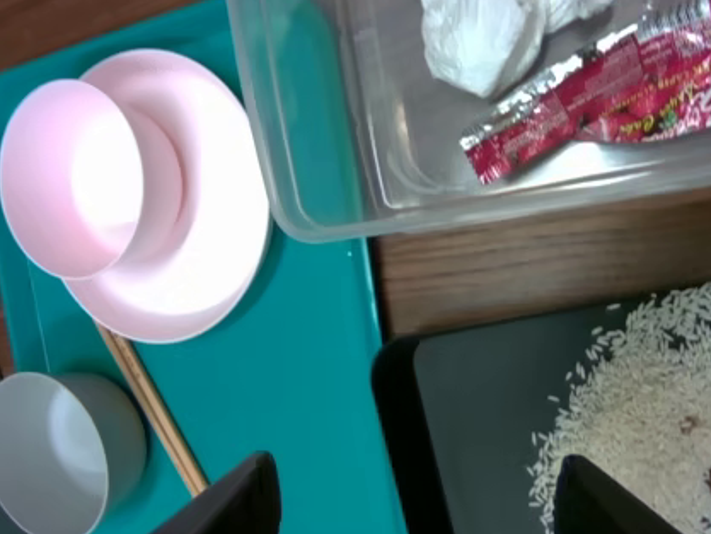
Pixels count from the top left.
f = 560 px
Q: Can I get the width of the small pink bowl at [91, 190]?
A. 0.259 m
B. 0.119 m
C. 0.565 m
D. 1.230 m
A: B
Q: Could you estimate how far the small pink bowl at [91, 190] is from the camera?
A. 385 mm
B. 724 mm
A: A
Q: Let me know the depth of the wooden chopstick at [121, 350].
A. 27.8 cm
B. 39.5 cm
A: B
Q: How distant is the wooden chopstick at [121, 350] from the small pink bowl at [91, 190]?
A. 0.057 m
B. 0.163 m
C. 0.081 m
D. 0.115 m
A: D
